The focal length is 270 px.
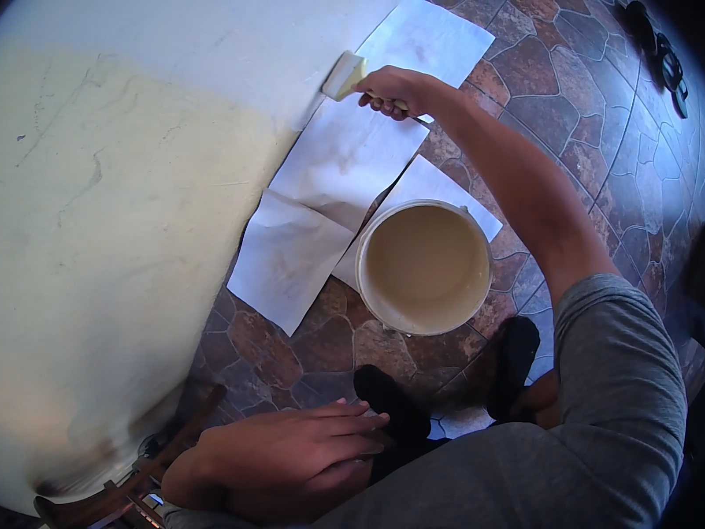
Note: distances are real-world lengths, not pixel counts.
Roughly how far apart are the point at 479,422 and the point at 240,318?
708 millimetres

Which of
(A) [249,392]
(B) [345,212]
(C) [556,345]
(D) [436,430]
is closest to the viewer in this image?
(C) [556,345]

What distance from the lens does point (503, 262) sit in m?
0.482

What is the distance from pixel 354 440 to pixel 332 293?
38.7 cm

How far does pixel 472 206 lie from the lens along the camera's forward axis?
18.38 inches

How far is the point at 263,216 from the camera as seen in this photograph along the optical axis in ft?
1.797

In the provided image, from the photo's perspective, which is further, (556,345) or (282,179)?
(282,179)

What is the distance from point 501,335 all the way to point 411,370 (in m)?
0.220

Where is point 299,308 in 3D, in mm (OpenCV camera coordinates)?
(-120, 100, 601)

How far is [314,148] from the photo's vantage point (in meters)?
0.509

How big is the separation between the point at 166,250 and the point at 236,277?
272 mm

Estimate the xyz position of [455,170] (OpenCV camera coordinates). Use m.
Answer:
(0.196, -0.176, 0.462)

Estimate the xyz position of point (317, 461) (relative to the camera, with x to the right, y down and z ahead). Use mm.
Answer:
(-24, 154, 169)

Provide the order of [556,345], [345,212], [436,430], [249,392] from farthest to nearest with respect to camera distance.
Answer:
[249,392] → [436,430] → [345,212] → [556,345]

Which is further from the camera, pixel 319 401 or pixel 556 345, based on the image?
pixel 319 401

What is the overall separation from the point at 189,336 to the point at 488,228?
2.585ft

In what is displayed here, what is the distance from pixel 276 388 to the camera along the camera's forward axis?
705 mm

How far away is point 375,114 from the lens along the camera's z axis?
1.518ft

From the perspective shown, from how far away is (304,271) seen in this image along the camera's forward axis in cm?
57.7

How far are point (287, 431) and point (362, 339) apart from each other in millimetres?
417

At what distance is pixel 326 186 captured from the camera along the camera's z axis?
503 millimetres

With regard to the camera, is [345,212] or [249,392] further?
[249,392]

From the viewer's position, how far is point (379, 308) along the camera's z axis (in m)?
0.382
